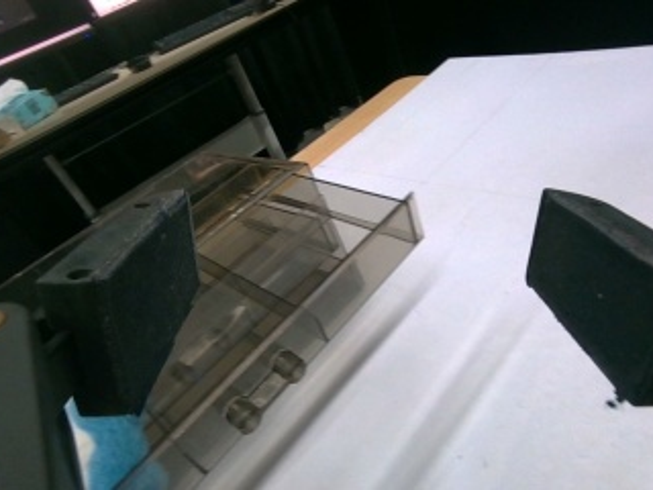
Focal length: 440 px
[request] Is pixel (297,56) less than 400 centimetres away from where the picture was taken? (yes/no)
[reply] yes
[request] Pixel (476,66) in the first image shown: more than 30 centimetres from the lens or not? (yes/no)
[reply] yes
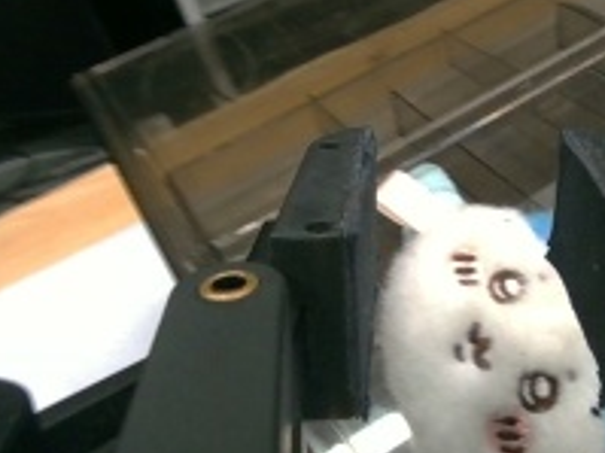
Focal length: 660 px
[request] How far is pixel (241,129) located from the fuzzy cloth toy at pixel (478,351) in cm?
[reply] 16
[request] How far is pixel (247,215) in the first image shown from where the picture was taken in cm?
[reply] 26
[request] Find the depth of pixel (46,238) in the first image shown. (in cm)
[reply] 146
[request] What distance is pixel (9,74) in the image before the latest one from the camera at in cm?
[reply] 136
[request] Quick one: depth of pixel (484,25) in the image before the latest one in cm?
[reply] 120
